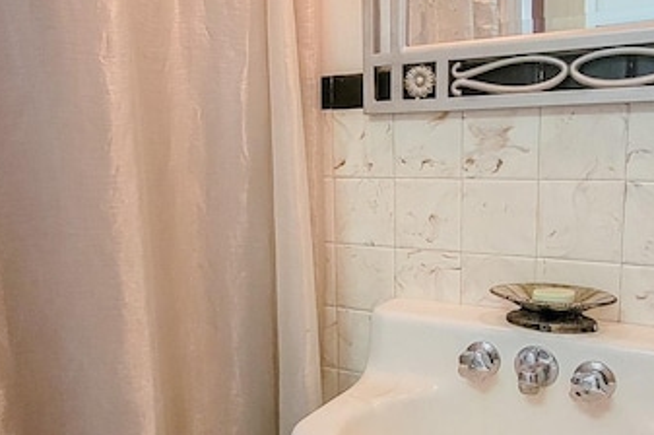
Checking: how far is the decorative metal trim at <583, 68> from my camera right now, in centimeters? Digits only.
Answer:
95.0
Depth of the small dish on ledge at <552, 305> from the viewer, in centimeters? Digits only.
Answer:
93.0
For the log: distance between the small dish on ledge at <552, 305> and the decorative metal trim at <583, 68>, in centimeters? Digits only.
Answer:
28.7
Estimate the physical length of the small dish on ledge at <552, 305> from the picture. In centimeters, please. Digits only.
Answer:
15.3
